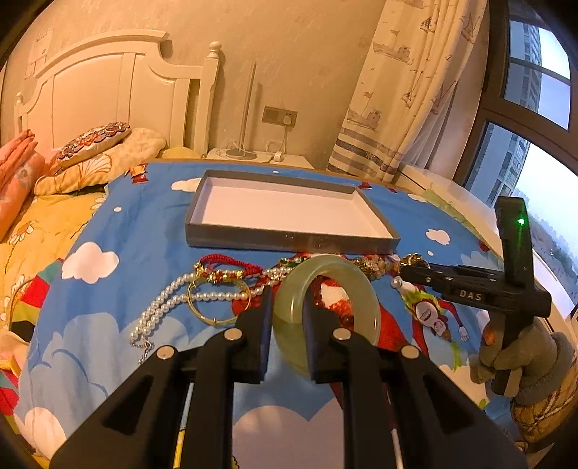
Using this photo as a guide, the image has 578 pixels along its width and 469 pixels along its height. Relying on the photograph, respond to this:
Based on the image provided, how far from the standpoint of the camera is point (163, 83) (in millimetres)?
743

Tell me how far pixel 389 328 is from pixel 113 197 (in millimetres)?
434

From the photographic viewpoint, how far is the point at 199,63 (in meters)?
0.764

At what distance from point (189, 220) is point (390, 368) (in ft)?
0.793

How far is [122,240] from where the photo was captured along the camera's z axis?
21.8 cm

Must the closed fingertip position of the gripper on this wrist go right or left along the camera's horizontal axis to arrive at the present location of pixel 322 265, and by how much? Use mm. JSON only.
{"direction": "right", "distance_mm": 21}

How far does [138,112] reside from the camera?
79.4 cm

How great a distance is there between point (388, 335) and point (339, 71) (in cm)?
122.9

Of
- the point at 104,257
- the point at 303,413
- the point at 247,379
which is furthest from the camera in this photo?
the point at 104,257

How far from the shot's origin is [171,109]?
0.839 m

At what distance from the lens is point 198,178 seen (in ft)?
1.255

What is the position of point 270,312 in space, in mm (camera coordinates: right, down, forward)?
(-8, 34, 96)

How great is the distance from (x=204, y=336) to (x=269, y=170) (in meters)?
0.373

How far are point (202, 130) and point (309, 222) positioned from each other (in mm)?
901

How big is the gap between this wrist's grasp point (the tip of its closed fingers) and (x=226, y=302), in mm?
90

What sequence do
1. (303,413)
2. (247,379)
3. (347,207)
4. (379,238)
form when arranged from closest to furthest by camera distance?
(247,379)
(303,413)
(379,238)
(347,207)

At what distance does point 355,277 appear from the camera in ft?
0.482

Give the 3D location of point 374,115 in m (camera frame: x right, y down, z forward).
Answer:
(0.366, -0.517, 0.794)

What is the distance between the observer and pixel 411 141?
62.2 centimetres

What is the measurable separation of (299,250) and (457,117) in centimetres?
97.2

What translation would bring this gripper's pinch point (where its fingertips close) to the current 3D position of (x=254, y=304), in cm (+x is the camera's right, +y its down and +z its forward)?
(-3.1, 2.8, 7.1)

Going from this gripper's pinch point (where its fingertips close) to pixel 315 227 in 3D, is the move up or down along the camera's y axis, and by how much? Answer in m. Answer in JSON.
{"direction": "up", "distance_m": 0.050}

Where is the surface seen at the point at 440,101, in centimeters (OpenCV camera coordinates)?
(54.1, -48.2, 53.8)

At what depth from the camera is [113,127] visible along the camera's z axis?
0.631 metres

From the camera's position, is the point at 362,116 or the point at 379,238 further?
the point at 362,116

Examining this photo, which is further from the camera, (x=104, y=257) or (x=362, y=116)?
(x=362, y=116)

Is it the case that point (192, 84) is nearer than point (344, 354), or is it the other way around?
point (344, 354)
